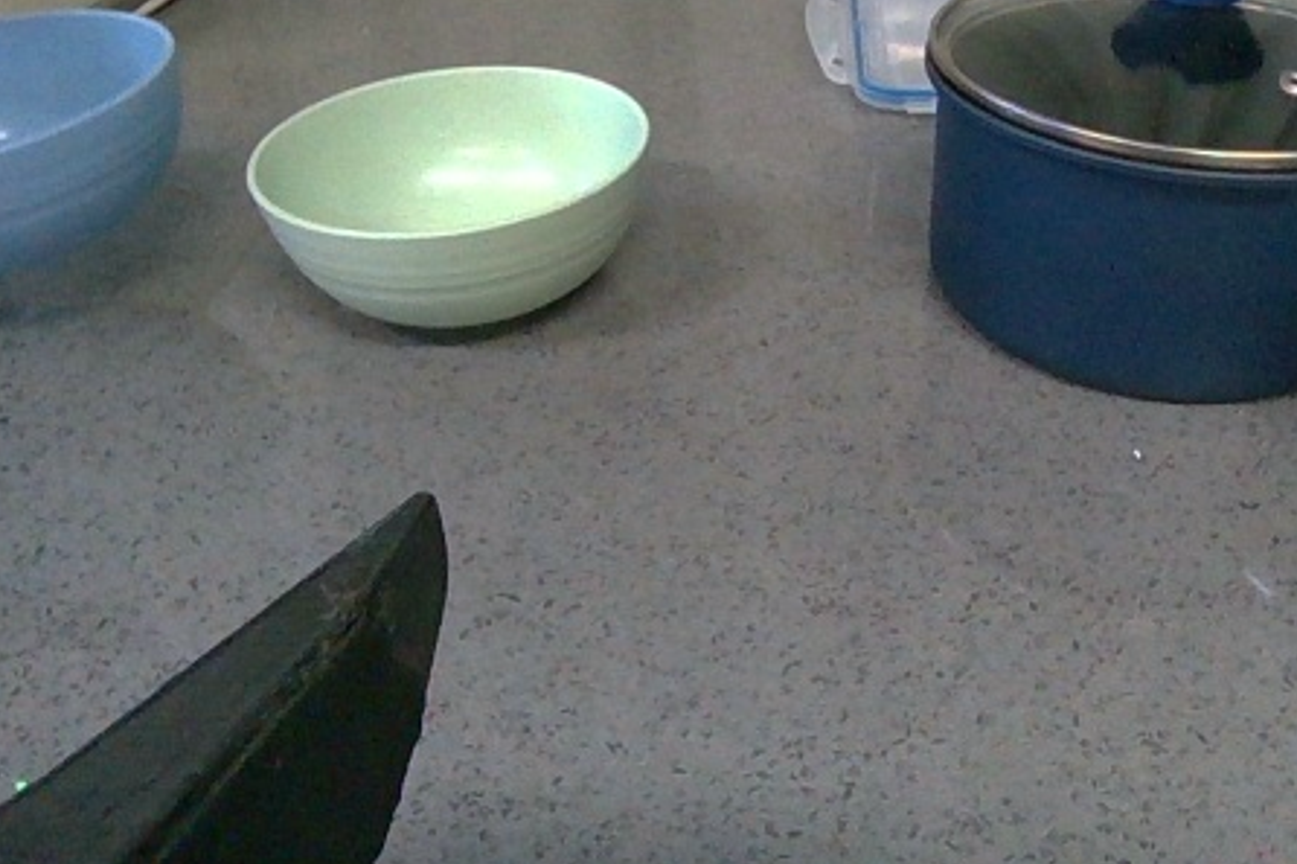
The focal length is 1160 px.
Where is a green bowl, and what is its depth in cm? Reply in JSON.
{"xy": [449, 193], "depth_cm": 45.3}
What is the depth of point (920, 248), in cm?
44.6
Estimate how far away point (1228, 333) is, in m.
0.346
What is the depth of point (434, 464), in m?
0.341
